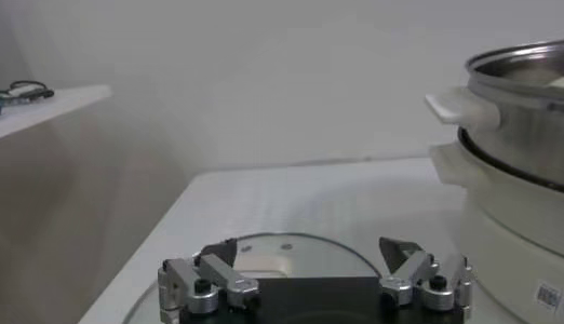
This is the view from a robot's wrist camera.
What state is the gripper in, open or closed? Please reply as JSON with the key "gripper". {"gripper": "open"}
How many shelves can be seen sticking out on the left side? Just one shelf
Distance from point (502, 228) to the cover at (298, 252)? The estimated distance from point (502, 228) to the cover at (298, 252) is 23.2 centimeters.
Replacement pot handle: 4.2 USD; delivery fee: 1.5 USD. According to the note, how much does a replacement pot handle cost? A replacement pot handle costs 4.2 USD.
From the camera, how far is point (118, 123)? Point (118, 123) sits 74.0 centimeters from the camera.
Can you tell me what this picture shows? A robot gripper is held over a white table with a round, clear lid on it, with a white and metal stacked pot on the right and a white shelf holding some dark cable on the left.
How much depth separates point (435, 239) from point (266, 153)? The difference in camera distance, point (266, 153) minus point (435, 239), is 27.7 centimeters.
